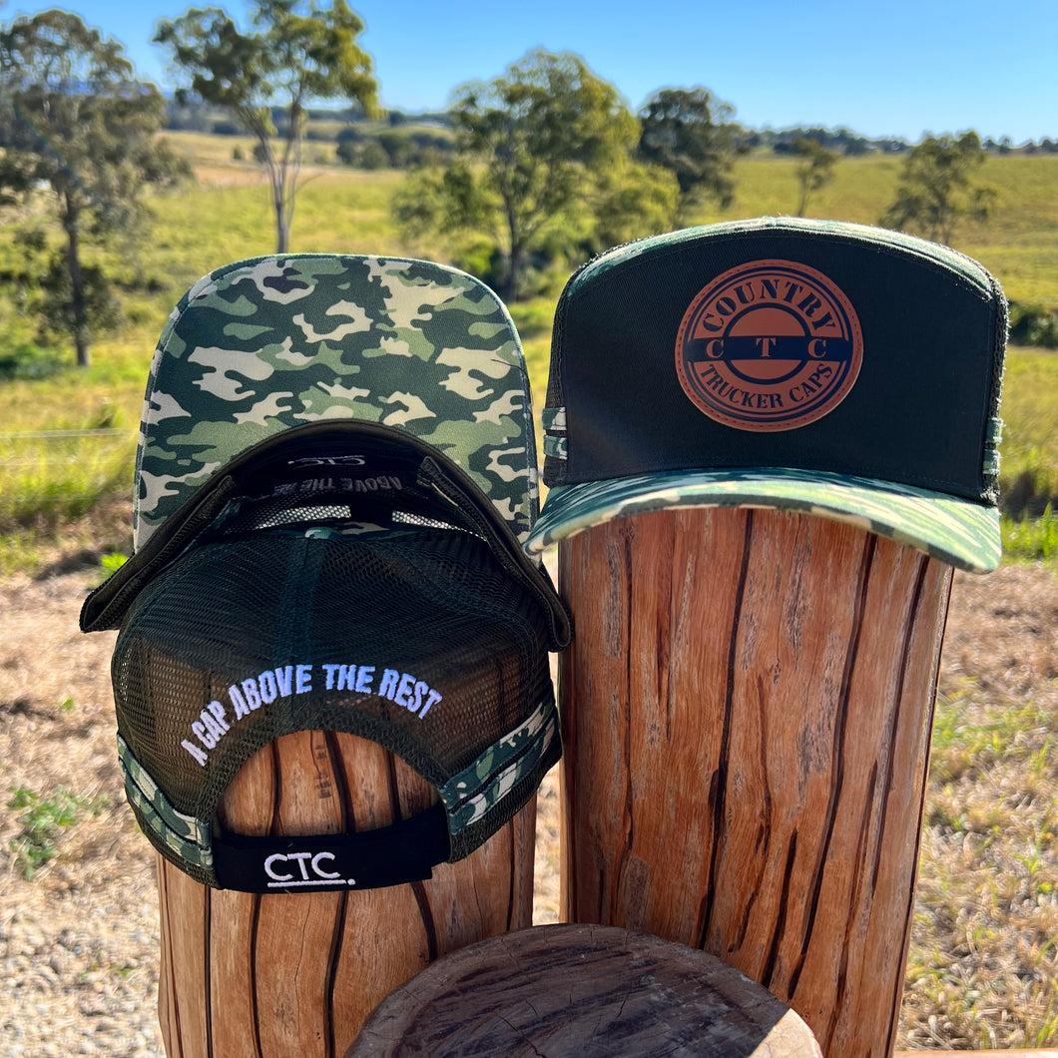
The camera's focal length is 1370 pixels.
Question: How long is the curved cap brim at pixel (789, 493), measured along its longest visible side? Give it in mm.
Answer: 169

Question: Find the depth of the black adjustable strap at pixel (335, 857). Give it in mm.
Answer: 528

Question: Please tell me the depth of the black trucker cap at pixel (330, 562) as seen from the camera. Give it in mm.
Answer: 577

